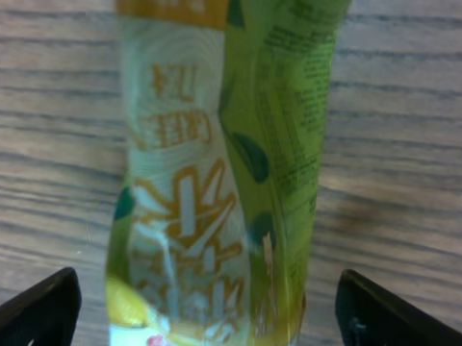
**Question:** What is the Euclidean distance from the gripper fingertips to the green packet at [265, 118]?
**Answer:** 2.1 in

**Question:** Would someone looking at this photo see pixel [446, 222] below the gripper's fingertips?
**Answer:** no

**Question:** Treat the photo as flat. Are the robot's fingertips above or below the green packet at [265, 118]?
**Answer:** below

